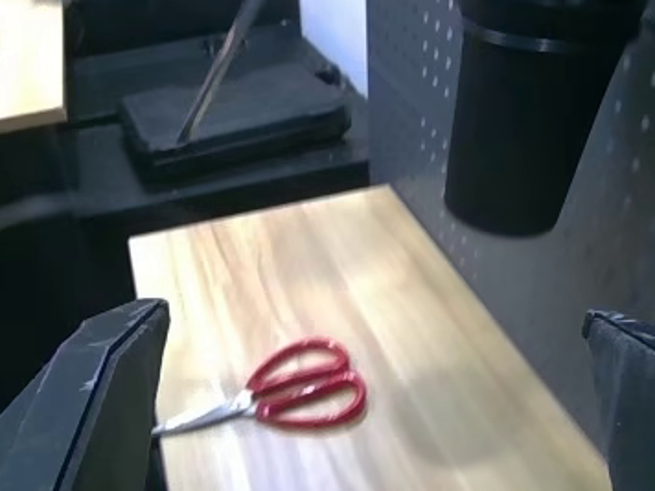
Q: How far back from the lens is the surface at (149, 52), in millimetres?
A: Looks like 1549mm.
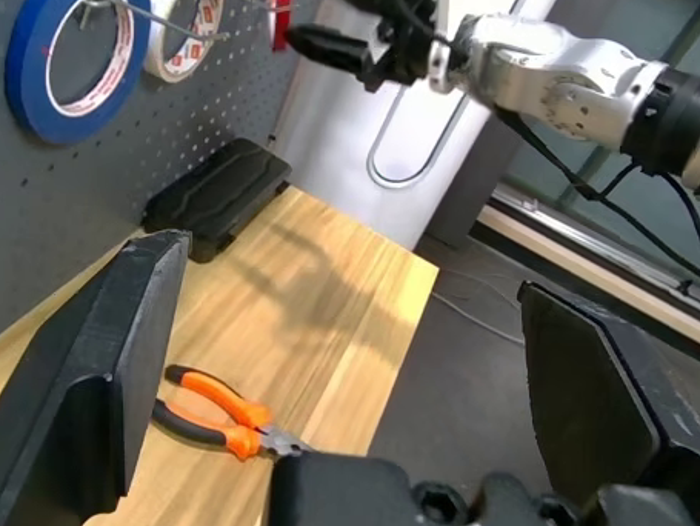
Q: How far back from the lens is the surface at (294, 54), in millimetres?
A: Looks like 731mm.
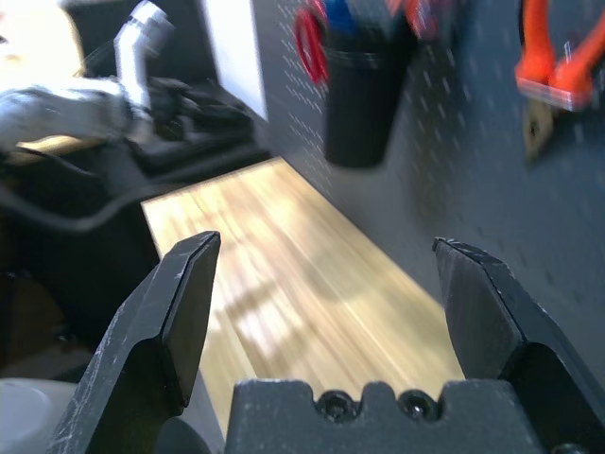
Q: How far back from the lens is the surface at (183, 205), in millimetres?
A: Looks like 686mm.
